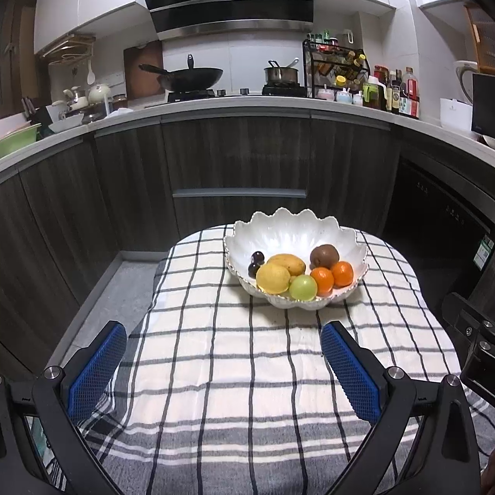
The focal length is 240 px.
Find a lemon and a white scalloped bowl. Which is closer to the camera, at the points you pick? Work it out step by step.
Lemon: at (273, 278), depth ≈ 39.2 cm
White scalloped bowl: at (288, 232), depth ≈ 54.4 cm
Comparison: 39.2 < 54.4
Closer to the camera: lemon
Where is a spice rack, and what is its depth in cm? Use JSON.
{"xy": [335, 66], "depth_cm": 86.1}
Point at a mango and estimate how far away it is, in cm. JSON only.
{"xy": [286, 263], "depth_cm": 43.5}
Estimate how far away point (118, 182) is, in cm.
102.4
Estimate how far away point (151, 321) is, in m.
0.39
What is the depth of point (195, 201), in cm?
104.2
